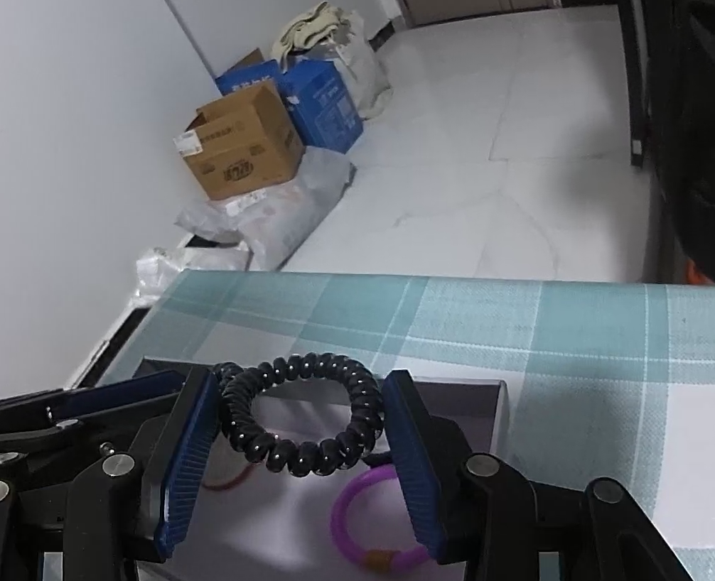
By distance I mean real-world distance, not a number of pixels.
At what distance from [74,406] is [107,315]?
3.196ft

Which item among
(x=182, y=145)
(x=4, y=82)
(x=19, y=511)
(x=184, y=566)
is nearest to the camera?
(x=19, y=511)

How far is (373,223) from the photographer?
104.4cm

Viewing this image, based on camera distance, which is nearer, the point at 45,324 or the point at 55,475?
the point at 55,475

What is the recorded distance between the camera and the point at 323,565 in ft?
0.54

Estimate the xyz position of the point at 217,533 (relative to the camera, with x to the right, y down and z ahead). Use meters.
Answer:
(-0.066, 0.124, 0.188)

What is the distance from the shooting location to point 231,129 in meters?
0.97

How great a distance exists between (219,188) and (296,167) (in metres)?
0.21

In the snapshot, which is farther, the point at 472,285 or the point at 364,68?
the point at 364,68

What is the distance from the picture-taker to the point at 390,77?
66.15 inches

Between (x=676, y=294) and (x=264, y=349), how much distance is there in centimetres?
24.9

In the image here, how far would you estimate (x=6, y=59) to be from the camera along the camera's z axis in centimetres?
63.6

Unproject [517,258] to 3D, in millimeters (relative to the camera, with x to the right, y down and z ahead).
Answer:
(312, -57, 811)

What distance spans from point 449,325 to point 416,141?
3.624 ft

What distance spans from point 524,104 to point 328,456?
1.33m

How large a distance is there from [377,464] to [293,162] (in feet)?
3.24

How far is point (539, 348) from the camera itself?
0.21 metres

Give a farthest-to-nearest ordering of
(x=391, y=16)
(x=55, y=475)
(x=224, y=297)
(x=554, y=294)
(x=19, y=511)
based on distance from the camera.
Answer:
(x=391, y=16), (x=224, y=297), (x=554, y=294), (x=55, y=475), (x=19, y=511)

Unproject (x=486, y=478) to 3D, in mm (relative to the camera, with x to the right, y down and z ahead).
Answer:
(25, 35, 74)

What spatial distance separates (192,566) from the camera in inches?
6.92

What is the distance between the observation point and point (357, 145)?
1.34 m

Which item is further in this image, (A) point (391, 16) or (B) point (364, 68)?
(A) point (391, 16)

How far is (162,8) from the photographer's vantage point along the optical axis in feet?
3.16
